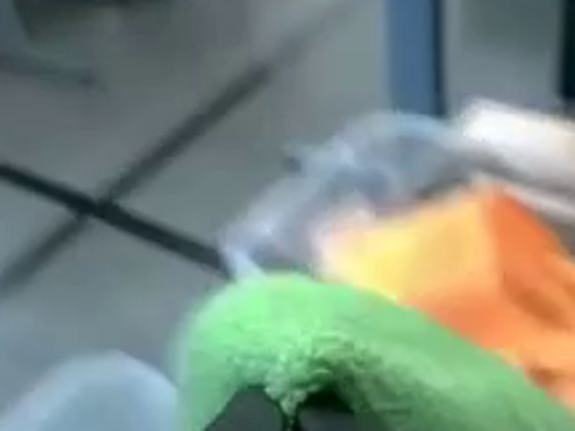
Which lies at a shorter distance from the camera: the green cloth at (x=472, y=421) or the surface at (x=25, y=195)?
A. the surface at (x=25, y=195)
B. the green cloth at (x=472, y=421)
B. the green cloth at (x=472, y=421)
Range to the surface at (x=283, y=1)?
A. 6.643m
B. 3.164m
B. 3.164m
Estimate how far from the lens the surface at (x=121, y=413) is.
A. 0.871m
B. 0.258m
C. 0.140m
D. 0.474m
D. 0.474m
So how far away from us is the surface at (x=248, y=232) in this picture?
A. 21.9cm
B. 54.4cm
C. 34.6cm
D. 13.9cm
B. 54.4cm
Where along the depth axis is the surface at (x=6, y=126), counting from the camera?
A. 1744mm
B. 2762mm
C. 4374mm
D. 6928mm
B. 2762mm
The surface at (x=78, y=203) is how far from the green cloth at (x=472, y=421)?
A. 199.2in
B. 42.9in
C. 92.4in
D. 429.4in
C. 92.4in
